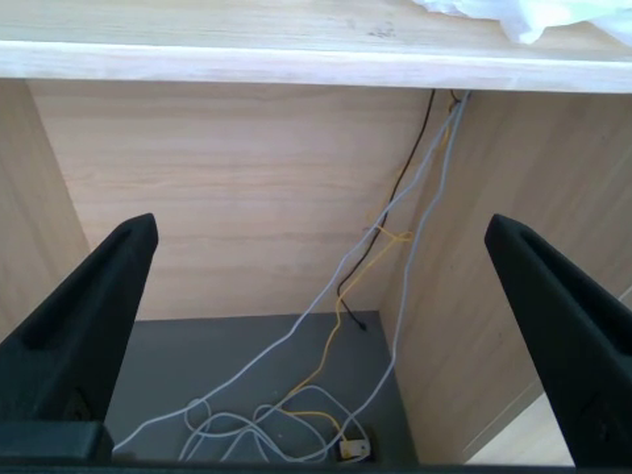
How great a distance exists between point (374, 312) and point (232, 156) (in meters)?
0.628

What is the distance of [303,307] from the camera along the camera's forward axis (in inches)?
47.17

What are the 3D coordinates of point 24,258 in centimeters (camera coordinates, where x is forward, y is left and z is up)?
(65.3, 45.4, -3.4)

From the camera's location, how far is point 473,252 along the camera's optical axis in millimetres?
770

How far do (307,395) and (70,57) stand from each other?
0.969 meters

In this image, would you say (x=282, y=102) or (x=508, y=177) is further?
(x=282, y=102)

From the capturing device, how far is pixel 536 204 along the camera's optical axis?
2.024 feet

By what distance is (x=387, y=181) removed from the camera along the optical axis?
36.31 inches

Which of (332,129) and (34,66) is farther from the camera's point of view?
(332,129)

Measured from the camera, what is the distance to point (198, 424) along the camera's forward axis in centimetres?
98.9

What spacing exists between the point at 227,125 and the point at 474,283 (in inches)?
20.31

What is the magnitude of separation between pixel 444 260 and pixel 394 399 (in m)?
0.422

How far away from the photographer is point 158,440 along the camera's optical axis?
3.145 feet

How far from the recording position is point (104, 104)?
72.0cm

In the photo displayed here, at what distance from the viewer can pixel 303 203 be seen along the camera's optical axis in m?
0.938

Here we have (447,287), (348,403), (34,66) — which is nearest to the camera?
(34,66)

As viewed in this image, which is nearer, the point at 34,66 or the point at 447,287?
the point at 34,66

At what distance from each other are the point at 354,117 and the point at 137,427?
0.822m

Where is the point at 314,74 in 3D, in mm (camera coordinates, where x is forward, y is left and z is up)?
(255, 2, 94)

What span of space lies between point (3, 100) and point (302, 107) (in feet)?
1.509

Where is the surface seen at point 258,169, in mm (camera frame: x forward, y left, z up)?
(861, 115, 132)

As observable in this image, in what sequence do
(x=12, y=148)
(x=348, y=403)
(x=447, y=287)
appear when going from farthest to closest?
(x=348, y=403) > (x=447, y=287) > (x=12, y=148)

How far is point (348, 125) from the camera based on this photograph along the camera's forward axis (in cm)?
81.8
